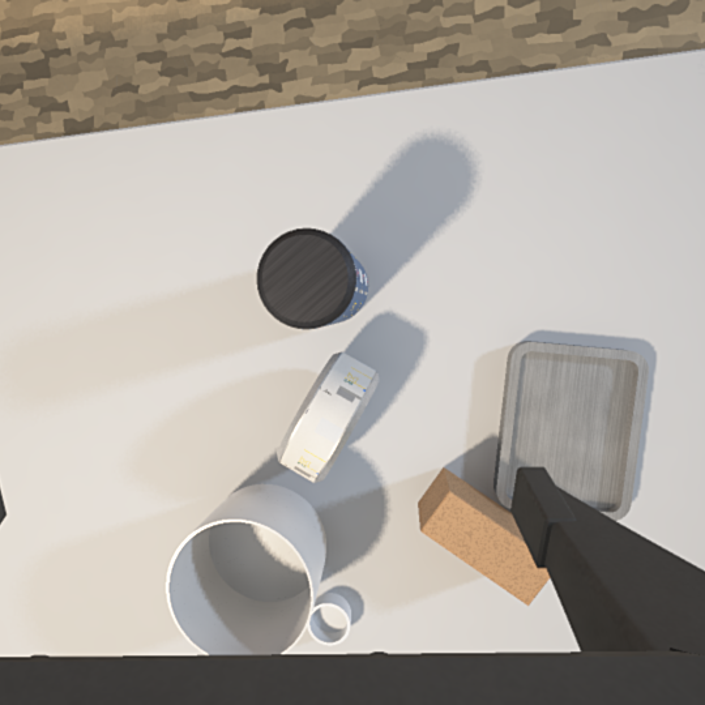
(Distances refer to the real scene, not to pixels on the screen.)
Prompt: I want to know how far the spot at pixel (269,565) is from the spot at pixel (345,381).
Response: 17.6 cm

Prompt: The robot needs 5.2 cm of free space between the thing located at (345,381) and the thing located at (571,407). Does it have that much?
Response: Yes

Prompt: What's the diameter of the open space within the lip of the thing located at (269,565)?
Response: 9.2 cm

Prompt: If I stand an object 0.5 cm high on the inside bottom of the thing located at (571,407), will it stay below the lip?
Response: Yes

